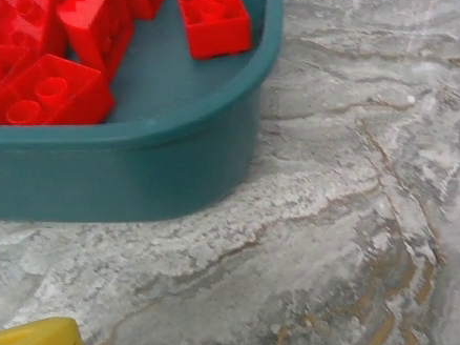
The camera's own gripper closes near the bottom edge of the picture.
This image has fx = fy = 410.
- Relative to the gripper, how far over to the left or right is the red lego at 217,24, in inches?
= 1.2 to the left
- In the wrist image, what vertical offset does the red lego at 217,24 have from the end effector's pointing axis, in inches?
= 2.1 up
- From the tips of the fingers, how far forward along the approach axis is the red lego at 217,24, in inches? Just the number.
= 5.8
